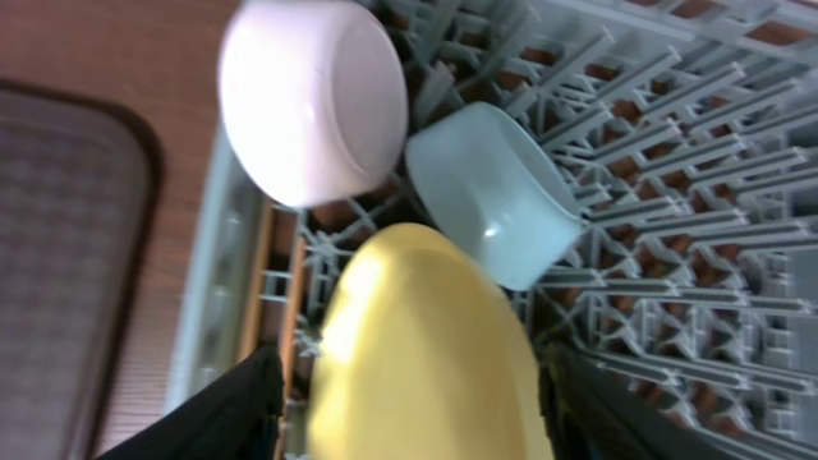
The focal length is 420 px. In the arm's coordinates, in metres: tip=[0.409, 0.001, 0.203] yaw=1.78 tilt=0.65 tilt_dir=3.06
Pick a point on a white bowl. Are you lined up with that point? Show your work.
White bowl: pixel (311, 74)
Spot straight below the gripper: (348, 336)
Error right in the picture: about -0.028 m
Error up in the picture: about 0.119 m
Picture right, in the arm's axes = (cos(yaw), sin(yaw)) = (cos(1.78), sin(1.78)) = (-0.208, 0.978)
Picture up, in the arm's axes = (-sin(yaw), cos(yaw)) = (-0.978, -0.208)
Move = error right * picture right + error up * picture up = -0.028 * (-0.208, 0.978) + 0.119 * (-0.978, -0.208) = (-0.111, -0.052) m
Target = tip + move = (0.409, 0.001) + (-0.111, -0.052) = (0.298, -0.051) m
Distance to move = sqrt((-0.111)^2 + (-0.052)^2) = 0.123 m
Lined up (within 0.02 m)? 0.123 >= 0.02, so no
